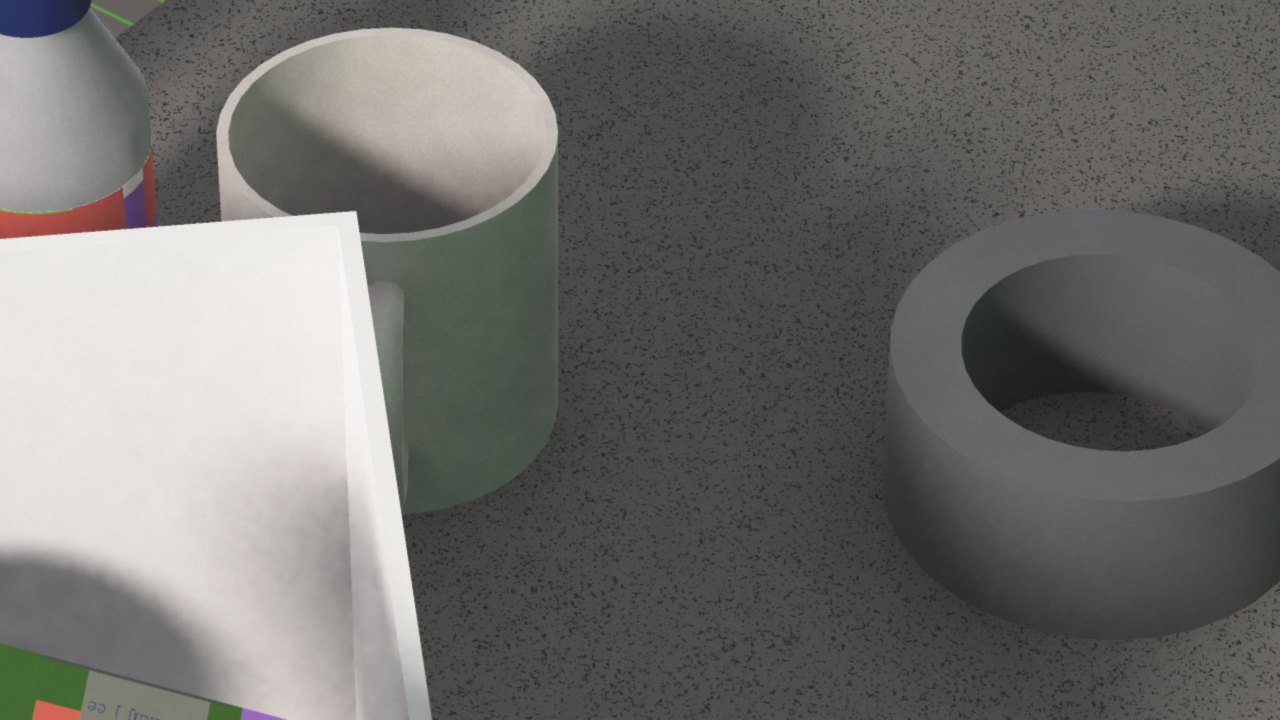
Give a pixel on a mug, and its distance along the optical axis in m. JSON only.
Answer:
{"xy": [432, 290], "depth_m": 1.240}

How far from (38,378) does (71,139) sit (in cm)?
12.5

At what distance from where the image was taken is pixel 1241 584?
1258mm

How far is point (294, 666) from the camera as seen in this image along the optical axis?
3.919 feet

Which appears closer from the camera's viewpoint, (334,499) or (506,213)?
(334,499)

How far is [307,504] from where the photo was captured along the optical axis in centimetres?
116.0

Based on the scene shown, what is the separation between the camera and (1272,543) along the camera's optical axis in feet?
4.13

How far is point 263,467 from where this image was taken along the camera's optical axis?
45.30 inches

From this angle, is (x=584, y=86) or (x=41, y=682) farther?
(x=584, y=86)

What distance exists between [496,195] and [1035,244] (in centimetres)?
14.2

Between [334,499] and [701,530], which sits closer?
[334,499]

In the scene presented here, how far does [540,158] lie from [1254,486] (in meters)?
0.20

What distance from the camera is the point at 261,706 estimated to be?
120.2 centimetres

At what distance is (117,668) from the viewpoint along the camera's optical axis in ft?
3.89

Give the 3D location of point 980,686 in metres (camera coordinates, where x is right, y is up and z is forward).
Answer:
(0.085, -0.082, 1.243)

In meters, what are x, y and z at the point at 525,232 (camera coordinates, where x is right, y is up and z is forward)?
(-0.029, 0.032, 1.249)

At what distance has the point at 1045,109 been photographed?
1.42 meters

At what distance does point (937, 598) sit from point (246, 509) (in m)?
0.20
